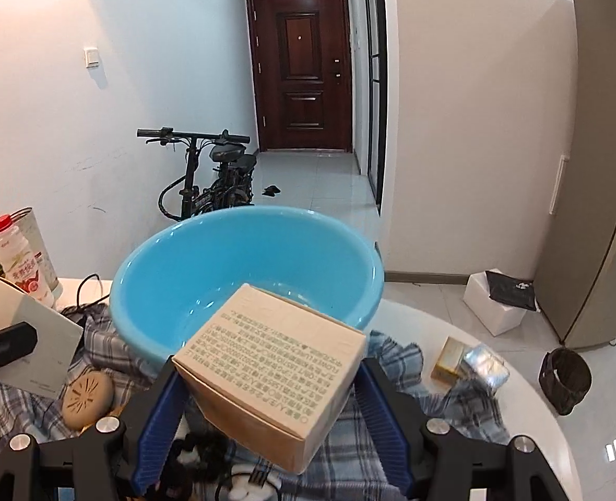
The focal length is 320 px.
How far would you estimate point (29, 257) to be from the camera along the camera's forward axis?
38.3cm

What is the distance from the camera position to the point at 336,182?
10.006 ft

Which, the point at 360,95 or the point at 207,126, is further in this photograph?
the point at 360,95

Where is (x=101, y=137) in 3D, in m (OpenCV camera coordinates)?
(-0.865, -0.514, 1.110)

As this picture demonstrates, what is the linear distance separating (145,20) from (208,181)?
1.304 m

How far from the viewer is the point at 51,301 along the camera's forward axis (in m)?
0.436

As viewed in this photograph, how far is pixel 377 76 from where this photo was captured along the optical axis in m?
2.330

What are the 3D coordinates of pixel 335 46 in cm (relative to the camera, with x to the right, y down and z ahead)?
(39.9, -242.0, 325.0)

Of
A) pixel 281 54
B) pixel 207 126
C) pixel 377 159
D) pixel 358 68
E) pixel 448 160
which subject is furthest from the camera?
pixel 281 54

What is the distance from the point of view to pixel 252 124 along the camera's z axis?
3.663m

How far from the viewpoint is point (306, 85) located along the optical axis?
3.549m

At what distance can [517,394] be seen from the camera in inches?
12.24

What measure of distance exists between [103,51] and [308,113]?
2979 mm

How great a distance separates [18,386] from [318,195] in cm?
270.0

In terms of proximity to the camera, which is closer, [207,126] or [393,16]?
[393,16]

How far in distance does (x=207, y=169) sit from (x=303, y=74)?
205.6 centimetres

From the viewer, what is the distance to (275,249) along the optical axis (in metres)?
0.473

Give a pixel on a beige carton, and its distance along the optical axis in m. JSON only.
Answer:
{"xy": [276, 378], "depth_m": 0.087}
